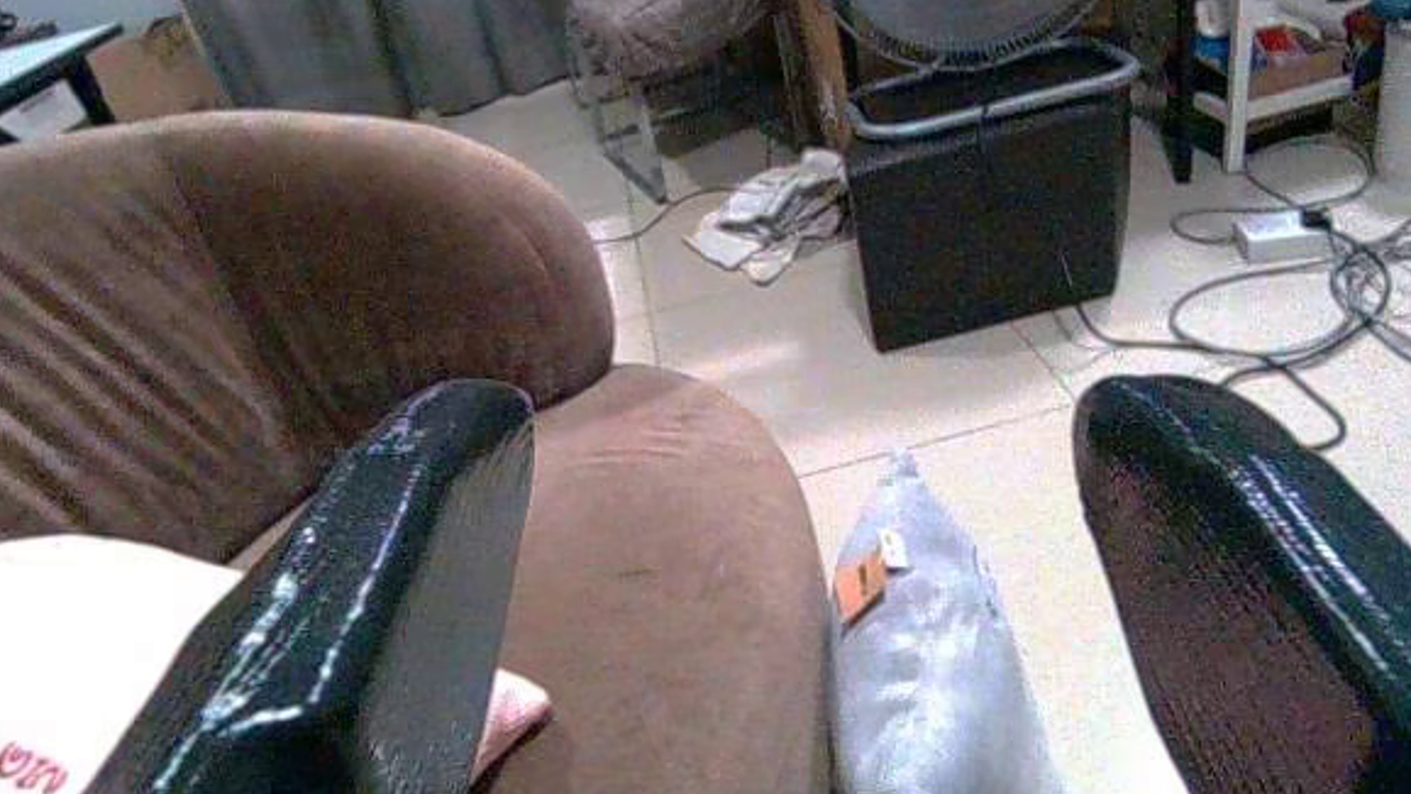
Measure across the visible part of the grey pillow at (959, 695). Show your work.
Actual span ≈ 12.1 cm
Opposite edges: (836, 736), (1026, 673)
Apparent span = √((1026 - 836)² + (736 - 673)²) = 200 px
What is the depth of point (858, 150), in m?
1.339
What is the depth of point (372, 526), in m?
0.069
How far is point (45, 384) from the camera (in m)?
0.733
